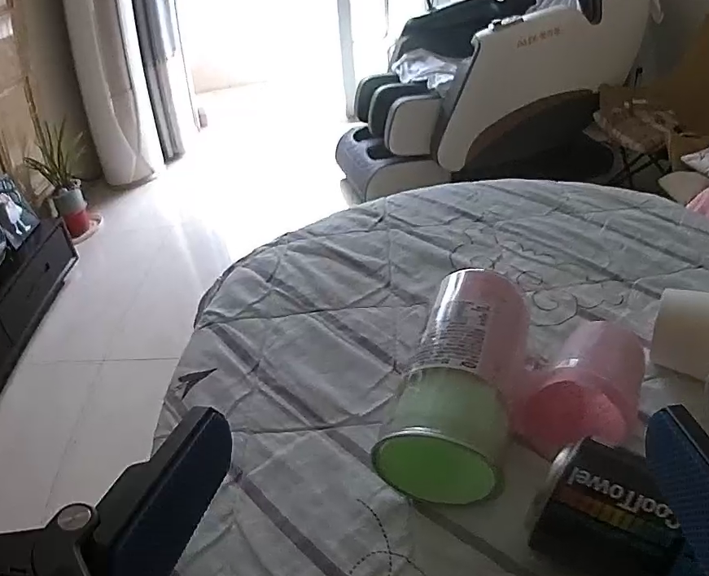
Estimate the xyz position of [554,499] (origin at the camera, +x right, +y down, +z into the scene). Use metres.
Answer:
(0.082, 0.091, 0.187)

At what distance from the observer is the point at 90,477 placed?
107.5 centimetres

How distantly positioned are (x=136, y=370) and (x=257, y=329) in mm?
1157

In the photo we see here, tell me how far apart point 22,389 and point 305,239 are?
54.58 inches

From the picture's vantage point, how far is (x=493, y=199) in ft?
1.622

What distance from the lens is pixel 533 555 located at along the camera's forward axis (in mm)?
213

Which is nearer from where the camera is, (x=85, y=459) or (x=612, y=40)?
(x=85, y=459)

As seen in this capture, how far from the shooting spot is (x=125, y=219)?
83.04 inches

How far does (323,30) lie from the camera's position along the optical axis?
9.333ft

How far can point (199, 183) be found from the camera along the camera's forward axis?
230.9 cm

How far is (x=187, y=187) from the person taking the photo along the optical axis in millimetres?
2286

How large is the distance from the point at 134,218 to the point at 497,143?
158.0cm

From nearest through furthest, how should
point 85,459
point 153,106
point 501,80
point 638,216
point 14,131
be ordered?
point 638,216
point 85,459
point 501,80
point 14,131
point 153,106

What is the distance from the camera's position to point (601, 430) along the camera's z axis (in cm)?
23.0

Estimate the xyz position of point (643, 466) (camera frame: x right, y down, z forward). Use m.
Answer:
(0.123, 0.081, 0.183)

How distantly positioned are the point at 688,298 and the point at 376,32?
8.885 feet

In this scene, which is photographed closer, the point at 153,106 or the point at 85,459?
the point at 85,459

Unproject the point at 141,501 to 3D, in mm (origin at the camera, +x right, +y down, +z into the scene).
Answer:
(-39, 38, 79)

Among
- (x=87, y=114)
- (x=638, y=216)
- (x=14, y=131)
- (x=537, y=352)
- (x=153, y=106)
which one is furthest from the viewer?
(x=153, y=106)

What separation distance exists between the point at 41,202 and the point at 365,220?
2056 millimetres

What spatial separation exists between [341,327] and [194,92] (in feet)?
11.256

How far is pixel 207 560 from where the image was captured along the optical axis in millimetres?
231

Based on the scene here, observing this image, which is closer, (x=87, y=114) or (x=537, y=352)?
(x=537, y=352)
